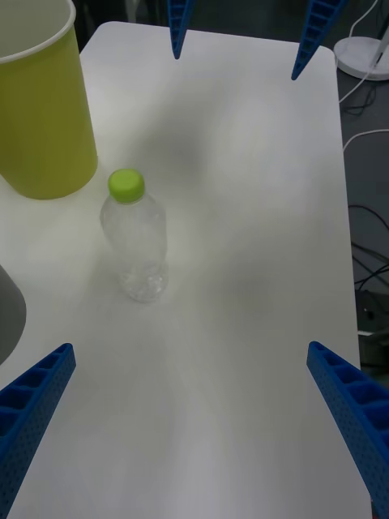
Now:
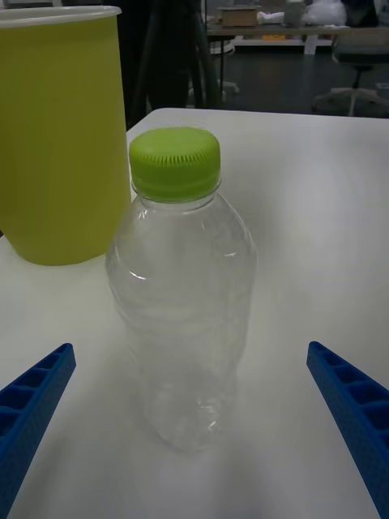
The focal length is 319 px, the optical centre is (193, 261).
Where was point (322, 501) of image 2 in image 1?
[209, 317]
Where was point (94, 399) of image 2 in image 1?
[92, 281]
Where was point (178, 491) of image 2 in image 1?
[141, 318]
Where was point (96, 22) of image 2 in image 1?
[62, 35]
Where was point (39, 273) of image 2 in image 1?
[36, 204]
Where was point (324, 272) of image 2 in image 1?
[231, 197]
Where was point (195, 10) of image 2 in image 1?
out of view
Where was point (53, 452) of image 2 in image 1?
[74, 307]
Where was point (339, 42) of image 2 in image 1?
out of view
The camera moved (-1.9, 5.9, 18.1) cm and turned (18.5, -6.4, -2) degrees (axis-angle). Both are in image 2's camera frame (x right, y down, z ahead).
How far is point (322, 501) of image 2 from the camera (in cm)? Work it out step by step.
In image 1: (209, 317)
Lens distortion: small
Without the rotation = (209, 317) rotated by (-18.5, 6.4, 2) degrees = (245, 437)
Parallax in x = 245 - 322 = -77 px
Pixels from centre = 245 - 193 = 52 px
Depth = (focal length · move right - pixels from centre · move ahead) / parallax = (319 · (-1.9) - 52 · 18.1) / (-77) = (-606.1 - 941.2) / (-77) = -1547.3 / (-77) = 20.1 cm
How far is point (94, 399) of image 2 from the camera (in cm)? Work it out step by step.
In image 1: (92, 281)
Lens distortion: small
Without the rotation = (92, 281) rotated by (-18.5, 6.4, 2) degrees = (122, 385)
Parallax in x = 122 - 94 = 28 px
Pixels from centre = 122 - 193 = -71 px
Depth = (focal length · move right - pixels from centre · move ahead) / parallax = (319 · (-1.9) - (-71) · 18.1) / 28 = (-606.1 - (-1285.1)) / 28 = 679 / 28 = 24.2 cm
